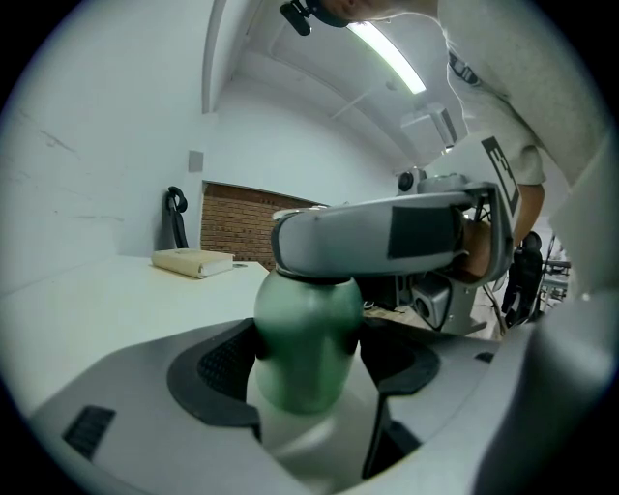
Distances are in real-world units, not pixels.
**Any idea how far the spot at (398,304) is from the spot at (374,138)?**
About 377 cm

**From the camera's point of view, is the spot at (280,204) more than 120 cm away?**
Yes

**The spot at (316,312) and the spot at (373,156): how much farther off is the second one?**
About 281 cm

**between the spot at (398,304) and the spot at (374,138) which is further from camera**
The spot at (374,138)

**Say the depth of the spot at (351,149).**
About 247 cm

